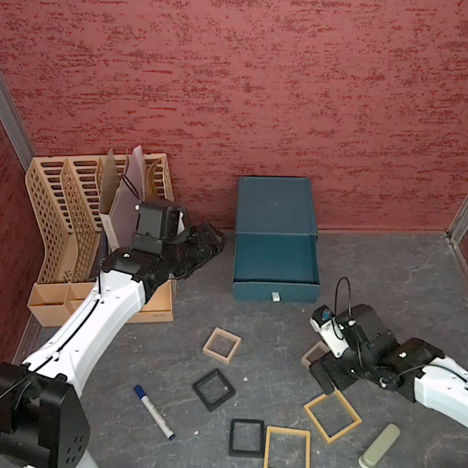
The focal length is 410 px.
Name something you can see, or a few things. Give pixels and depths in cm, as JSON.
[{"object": "small beige brooch box", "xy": [223, 346], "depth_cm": 99.0}, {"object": "brown printed cardboard sheet", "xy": [108, 175], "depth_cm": 96.5}]
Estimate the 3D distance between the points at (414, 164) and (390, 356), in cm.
67.9
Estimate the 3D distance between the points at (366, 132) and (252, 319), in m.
0.543
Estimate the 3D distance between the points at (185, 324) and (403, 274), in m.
0.615
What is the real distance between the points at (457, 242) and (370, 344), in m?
0.821
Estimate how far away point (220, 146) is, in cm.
104.5
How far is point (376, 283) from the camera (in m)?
1.124
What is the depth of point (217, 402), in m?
0.893
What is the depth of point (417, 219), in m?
1.245
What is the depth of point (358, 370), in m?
0.686
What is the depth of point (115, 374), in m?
0.950
